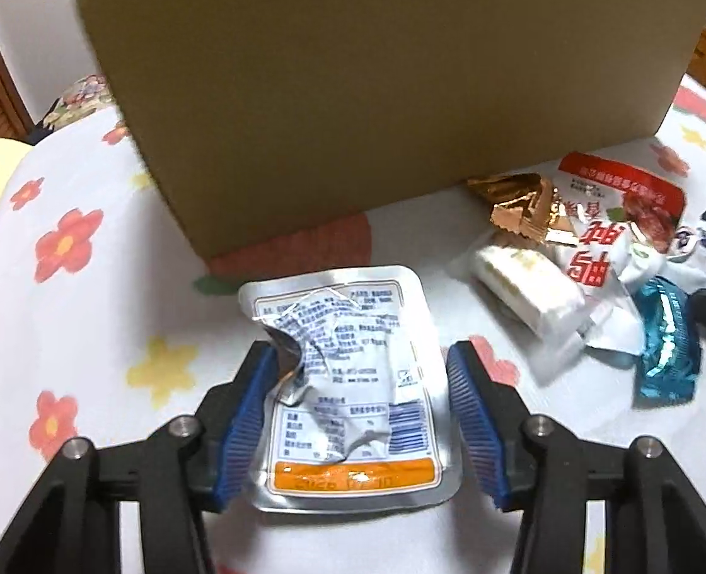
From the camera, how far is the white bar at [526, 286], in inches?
The distance between the lens and the white bar at [526, 286] is 5.0 inches.
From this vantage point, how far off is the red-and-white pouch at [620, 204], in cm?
Measured from the camera, the red-and-white pouch at [620, 204] is 14.1 centimeters away.
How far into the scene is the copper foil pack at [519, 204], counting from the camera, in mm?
The camera is separated from the copper foil pack at [519, 204] by 140 millimeters.
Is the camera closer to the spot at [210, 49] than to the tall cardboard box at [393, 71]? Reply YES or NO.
YES.
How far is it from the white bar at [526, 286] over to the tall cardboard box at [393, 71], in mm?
The 3D distance between the white bar at [526, 286] and the tall cardboard box at [393, 71] comes to 84 millimeters.
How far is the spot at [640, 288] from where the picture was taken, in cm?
The camera is separated from the spot at [640, 288] by 12.6 centimeters.
